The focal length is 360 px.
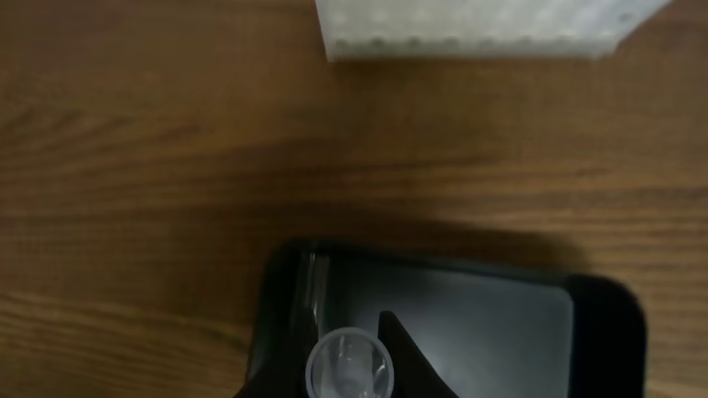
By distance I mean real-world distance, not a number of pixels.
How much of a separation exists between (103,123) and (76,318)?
0.424ft

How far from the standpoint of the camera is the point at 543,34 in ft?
0.71

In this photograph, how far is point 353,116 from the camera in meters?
0.23

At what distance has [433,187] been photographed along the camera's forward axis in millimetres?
225

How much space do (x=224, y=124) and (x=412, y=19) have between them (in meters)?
0.14

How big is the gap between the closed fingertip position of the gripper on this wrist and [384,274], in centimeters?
12.2

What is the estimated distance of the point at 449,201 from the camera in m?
0.22

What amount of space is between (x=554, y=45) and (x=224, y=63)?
0.711 feet

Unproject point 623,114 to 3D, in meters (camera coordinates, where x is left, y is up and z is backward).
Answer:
(-0.176, 0.055, -0.227)

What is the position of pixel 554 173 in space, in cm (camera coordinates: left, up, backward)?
(-13.0, 1.7, -22.3)

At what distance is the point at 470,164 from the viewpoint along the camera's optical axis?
0.742 ft

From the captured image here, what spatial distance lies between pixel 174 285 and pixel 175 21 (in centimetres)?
18.2

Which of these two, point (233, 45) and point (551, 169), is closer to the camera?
point (551, 169)

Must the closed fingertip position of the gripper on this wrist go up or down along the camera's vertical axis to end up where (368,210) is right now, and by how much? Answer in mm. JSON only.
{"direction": "up", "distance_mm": 29}

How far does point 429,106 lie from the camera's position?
233 mm

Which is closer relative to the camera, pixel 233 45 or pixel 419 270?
pixel 419 270

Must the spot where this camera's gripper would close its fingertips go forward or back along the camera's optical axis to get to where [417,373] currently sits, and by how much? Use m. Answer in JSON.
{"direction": "back", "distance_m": 0.030}

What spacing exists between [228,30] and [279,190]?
0.12m

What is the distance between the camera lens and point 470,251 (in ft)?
0.71

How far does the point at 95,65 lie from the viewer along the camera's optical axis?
0.816 feet

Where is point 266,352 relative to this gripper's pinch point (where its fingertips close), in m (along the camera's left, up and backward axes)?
(0.043, -0.044, -0.091)

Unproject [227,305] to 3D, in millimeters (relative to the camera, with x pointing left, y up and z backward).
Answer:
(74, -65, -221)

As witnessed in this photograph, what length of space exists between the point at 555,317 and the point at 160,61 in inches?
11.94

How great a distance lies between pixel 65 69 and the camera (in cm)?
24.9
